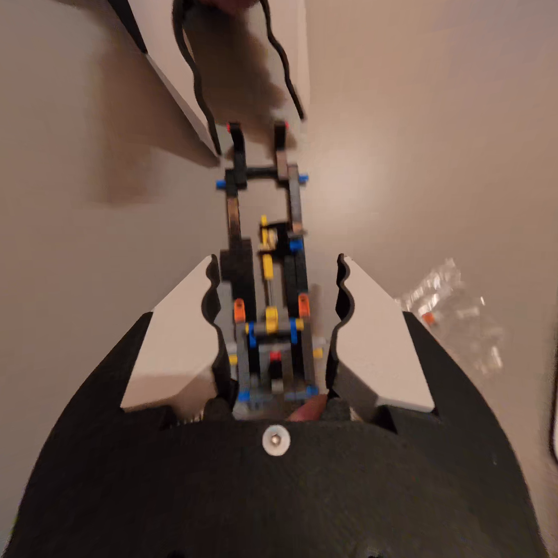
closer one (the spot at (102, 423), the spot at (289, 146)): spot at (102, 423)
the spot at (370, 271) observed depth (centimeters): 19
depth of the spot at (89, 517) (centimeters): 4
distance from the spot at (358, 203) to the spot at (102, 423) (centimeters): 20
